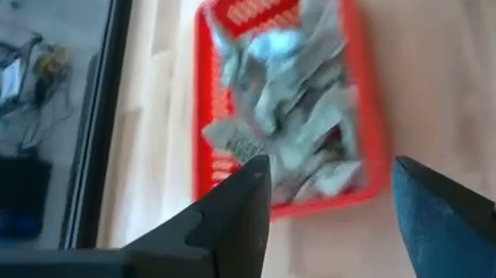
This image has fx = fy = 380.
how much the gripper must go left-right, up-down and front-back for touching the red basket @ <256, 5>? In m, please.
left: 0.039, then up: 0.032, then forward: 0.167

